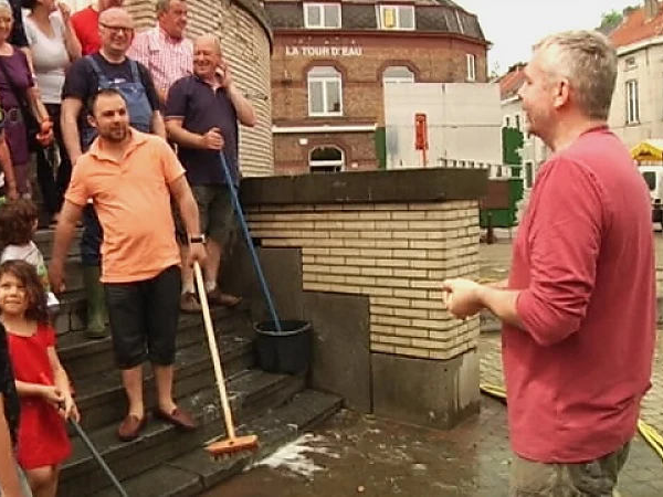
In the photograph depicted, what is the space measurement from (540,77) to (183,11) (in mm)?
4277

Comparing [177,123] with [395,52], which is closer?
[177,123]

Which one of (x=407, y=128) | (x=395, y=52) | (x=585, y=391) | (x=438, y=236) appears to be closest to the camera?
(x=585, y=391)

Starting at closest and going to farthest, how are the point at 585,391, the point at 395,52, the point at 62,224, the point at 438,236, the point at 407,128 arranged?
the point at 585,391, the point at 62,224, the point at 438,236, the point at 407,128, the point at 395,52

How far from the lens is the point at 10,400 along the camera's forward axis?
8.28 ft

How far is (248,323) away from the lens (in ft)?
19.8

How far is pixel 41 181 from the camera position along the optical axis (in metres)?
5.48

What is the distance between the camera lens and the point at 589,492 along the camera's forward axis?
2.10m

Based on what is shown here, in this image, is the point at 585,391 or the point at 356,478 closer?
the point at 585,391

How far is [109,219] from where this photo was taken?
4129 mm

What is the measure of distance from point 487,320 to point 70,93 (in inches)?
203

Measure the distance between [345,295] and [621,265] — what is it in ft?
12.2

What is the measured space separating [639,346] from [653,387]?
14.9 feet

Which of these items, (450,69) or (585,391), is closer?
(585,391)

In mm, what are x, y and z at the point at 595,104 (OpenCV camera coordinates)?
(649, -355, 2050)

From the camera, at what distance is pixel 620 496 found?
4039 millimetres

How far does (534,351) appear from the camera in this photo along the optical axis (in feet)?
6.91

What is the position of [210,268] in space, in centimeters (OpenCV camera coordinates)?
(-84, 14, 574)

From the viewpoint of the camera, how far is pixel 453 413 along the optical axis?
531cm

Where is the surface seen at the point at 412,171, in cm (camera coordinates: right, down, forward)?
(51, -49, 523)

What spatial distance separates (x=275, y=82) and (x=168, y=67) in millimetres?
28092

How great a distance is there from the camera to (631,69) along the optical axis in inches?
1431

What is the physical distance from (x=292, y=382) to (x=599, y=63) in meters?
3.96
